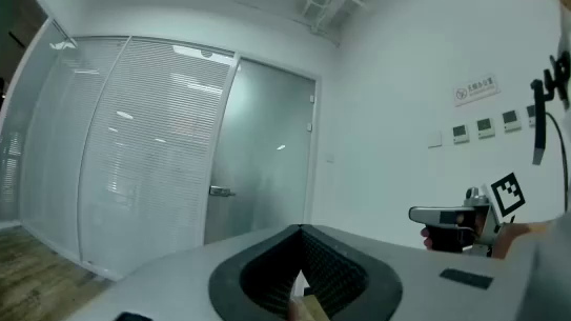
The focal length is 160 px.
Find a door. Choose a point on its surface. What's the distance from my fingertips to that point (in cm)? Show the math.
Where the fingertips would meet: pixel (305, 222), depth: about 11.0 cm
Door: pixel (262, 156), depth: about 135.3 cm
Forward = object depth - fingertip depth = 135.3 - 11.0 = 124.3 cm
Right of the fingertips: about -28.5 cm
Down from the fingertips: about 0.3 cm
Straight-line distance = sqrt(forward^2 + right^2 + down^2) = sqrt(124.3^2 + (-28.5)^2 + 0.3^2) = 127.5 cm
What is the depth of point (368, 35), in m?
1.347
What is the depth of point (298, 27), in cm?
167.6
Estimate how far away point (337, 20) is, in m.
1.810
